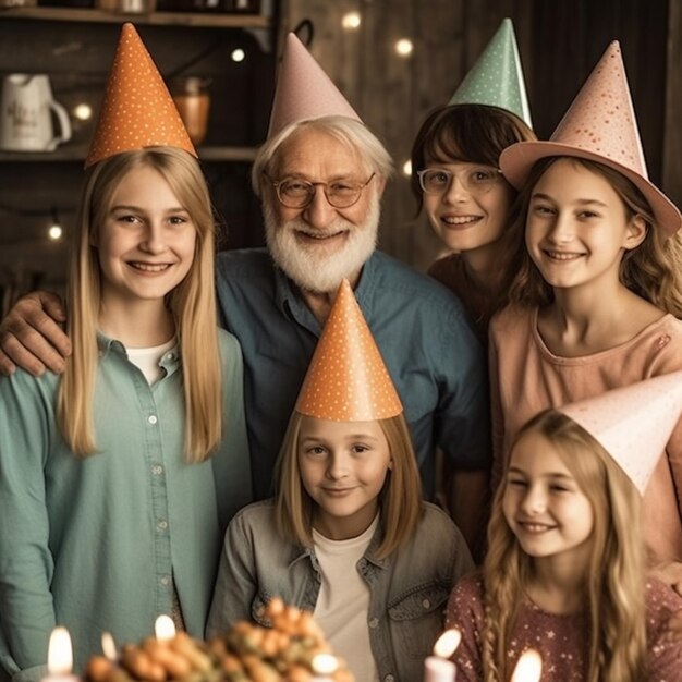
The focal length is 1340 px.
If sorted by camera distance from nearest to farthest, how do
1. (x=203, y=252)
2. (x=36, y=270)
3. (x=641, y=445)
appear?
(x=641, y=445) → (x=203, y=252) → (x=36, y=270)

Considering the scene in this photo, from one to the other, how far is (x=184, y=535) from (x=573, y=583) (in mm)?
644

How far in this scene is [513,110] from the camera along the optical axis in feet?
8.15

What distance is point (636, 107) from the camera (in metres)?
3.51

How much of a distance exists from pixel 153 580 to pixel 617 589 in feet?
2.47

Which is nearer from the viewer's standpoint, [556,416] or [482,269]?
[556,416]

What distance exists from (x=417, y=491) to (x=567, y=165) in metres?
0.57

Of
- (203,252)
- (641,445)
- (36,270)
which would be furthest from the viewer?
(36,270)

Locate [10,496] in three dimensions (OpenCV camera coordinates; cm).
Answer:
(-51, 24, 206)

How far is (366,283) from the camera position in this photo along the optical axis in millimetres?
2385

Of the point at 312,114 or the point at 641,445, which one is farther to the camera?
the point at 312,114

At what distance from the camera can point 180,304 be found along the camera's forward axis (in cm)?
221

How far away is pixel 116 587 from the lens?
2129 mm

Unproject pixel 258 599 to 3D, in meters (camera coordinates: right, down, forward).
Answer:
(-0.13, 0.41, 2.13)

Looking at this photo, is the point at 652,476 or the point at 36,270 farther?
the point at 36,270

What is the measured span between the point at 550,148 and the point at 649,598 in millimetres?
716

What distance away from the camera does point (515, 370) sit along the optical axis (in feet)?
7.38

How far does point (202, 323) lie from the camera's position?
2.19 meters

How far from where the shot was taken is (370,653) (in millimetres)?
2059

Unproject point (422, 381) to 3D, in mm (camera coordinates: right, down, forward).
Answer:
(143, 72, 2361)

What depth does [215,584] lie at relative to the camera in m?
2.21

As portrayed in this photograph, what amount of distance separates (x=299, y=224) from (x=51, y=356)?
1.66 ft

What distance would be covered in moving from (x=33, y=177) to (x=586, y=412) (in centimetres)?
240
